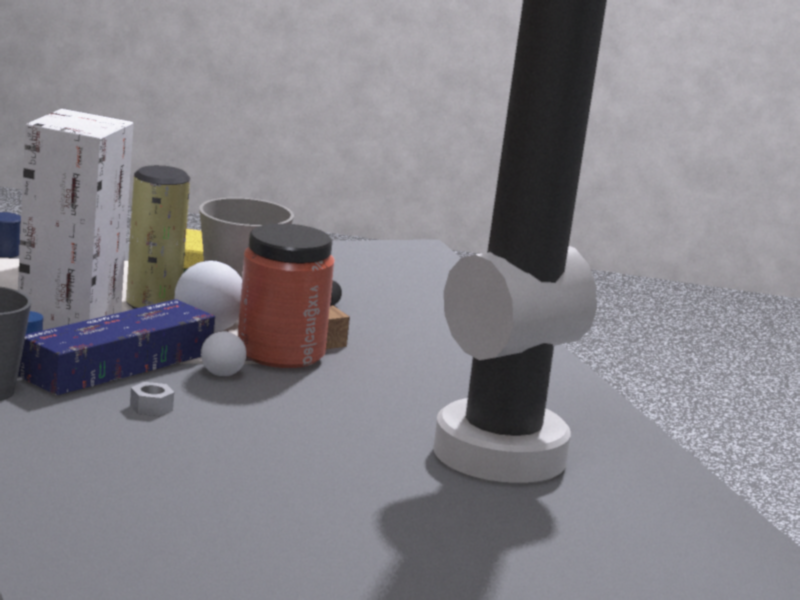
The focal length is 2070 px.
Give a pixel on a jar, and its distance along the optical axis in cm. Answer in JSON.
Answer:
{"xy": [286, 295], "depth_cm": 183.8}

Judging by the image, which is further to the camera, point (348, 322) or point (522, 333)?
point (348, 322)

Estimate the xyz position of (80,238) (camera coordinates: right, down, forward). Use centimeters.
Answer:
(-28.3, -5.5, 183.1)

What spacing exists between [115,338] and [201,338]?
10.2 cm

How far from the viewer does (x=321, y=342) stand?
187.7 cm

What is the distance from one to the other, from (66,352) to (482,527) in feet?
1.304

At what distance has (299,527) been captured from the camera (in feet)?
5.128

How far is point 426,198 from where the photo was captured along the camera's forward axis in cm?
498.2

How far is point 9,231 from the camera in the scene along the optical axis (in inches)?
81.66

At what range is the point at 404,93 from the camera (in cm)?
490.9

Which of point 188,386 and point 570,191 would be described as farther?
point 188,386

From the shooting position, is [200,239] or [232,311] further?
[200,239]

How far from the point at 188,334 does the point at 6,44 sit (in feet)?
10.857

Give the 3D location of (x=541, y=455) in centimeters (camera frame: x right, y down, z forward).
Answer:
(11.5, 12.6, 167.6)

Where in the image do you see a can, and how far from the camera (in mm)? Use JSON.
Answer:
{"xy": [157, 234], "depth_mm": 1937}

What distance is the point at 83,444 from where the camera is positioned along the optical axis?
1667mm

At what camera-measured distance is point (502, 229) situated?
1.640 metres

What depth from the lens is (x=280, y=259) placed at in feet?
6.009

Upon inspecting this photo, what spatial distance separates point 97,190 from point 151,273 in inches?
6.16
